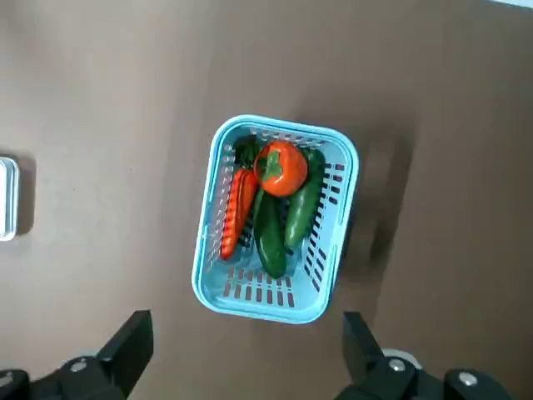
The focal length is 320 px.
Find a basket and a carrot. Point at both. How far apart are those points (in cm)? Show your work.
Basket: pixel (234, 287), depth ≈ 51.1 cm
Carrot: pixel (245, 183), depth ≈ 54.1 cm
Gap in the image plane ≈ 16.6 cm
Depth gap = 54.1 - 51.1 = 3.0 cm
Straight-line distance = √(gap in the image plane² + depth gap²) = √(16.6² + 3.0²) = 16.9 cm
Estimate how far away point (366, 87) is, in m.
0.563
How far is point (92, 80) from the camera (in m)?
0.552
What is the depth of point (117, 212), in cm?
58.6
